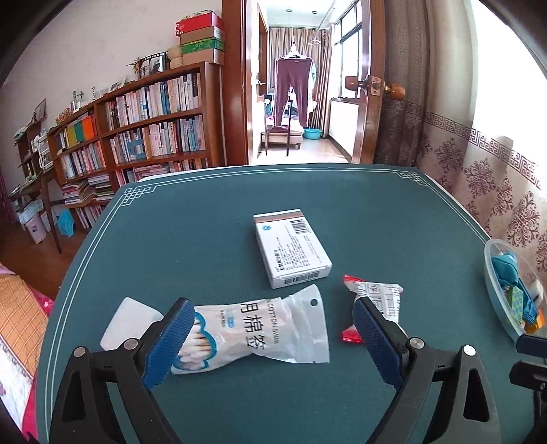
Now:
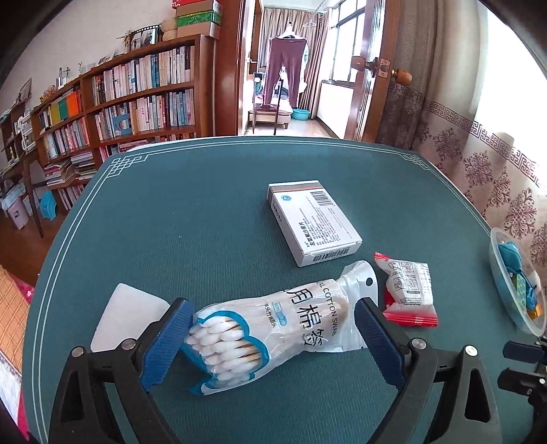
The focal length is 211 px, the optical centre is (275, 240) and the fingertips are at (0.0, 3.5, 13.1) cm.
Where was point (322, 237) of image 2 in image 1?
[292, 263]
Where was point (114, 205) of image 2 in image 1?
[125, 232]
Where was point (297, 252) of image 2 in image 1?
[270, 276]
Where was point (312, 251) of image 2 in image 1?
[281, 275]
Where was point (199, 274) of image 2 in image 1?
[189, 292]
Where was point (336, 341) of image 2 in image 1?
[287, 352]
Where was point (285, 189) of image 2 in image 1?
[267, 219]
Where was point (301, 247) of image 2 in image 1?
[272, 272]
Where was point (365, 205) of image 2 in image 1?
[348, 228]
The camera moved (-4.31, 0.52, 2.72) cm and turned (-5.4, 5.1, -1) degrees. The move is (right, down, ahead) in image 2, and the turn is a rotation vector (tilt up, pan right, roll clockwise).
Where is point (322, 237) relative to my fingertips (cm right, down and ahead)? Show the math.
Same point in image 1: (292, 263)
Lens distortion: small
Without the rotation = (292, 263) rotated by (5.4, -5.1, 1) degrees = (273, 243)
Parallax in x = 273 − 322 = -49 px
Pixels from centre = 273 − 275 = -2 px
Depth = (focal length × move right − pixels from centre × move ahead) / parallax = (211 × (-4.31) − (-2) × 2.72) / (-49) = (-909.41 − (-5.44)) / (-49) = -903.97 / (-49) = 18.4 cm
Right of the camera = (x − centre x) × depth / focal length = (322 − 275) × 18.4 / 211 = 4.1 cm
Down from the camera = (y − centre y) × depth / focal length = (237 − 240) × 18.4 / 211 = -0.3 cm
From the fingertips = (right, down, depth) − fingertips = (4.1, -0.3, 18.4) − (0.0, 3.5, 13.1) = (4.1, -3.8, 5.3) cm
Would the fingertips close on that exact spot? no
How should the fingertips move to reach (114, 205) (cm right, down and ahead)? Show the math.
Same point in image 1: (125, 232)
Lens distortion: too large to triangulate
Depth by eye ≈ 21.8 cm
Right of the camera ≈ -21.5 cm
Down from the camera ≈ -4.6 cm
From the fingertips = (right, down, depth) − fingertips = (-21.5, -4.6, 21.8) − (0.0, 3.5, 13.1) = (-21.5, -8.1, 8.7) cm
Would the fingertips close on that exact spot? no
